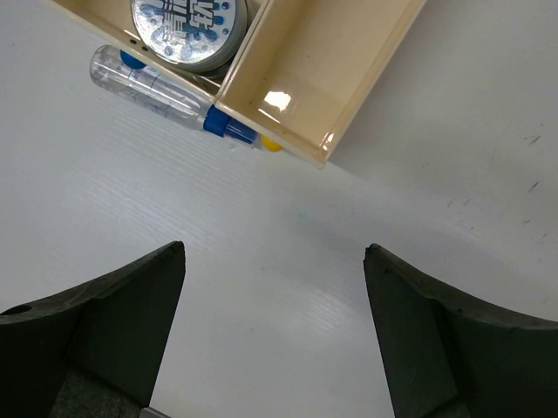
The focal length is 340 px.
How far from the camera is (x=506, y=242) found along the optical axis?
28.0cm

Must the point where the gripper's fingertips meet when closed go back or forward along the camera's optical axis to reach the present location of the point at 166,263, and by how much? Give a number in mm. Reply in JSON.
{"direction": "back", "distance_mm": 22}

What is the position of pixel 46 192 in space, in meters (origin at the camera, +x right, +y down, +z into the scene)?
(-0.212, -0.012, 0.300)

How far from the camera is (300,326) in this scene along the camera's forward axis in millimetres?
312

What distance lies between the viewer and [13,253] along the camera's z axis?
316 mm

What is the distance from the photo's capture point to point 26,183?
0.299 metres

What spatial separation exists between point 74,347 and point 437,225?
269mm

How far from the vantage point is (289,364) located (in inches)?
12.67

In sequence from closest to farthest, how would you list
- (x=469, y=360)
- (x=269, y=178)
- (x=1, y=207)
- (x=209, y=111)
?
(x=469, y=360), (x=209, y=111), (x=269, y=178), (x=1, y=207)

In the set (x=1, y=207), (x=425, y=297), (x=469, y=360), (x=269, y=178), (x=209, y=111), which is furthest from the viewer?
(x=1, y=207)

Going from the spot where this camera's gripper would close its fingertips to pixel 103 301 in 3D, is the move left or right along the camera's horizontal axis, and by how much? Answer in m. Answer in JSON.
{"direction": "left", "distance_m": 0.040}

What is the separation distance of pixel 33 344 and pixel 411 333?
3.38 inches

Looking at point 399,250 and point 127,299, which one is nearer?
point 127,299

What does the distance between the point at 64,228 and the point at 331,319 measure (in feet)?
0.835

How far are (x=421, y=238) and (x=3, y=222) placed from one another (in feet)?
1.221

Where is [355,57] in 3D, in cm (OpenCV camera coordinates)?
(5.1, -11.1, 25.3)

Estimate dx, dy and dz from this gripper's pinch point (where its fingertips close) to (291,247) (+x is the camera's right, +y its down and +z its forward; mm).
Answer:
(10, 16, 145)

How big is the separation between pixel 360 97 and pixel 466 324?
166 millimetres

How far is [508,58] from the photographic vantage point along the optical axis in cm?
24.8

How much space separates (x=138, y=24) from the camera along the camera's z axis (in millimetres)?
194

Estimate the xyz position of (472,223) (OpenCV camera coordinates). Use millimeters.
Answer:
(152, 14, 279)

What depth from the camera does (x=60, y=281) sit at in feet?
1.048

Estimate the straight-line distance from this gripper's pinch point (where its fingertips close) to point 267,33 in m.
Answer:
0.140

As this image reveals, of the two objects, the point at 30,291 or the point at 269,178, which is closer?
the point at 269,178

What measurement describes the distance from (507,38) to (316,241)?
0.208m

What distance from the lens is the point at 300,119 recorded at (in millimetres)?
266
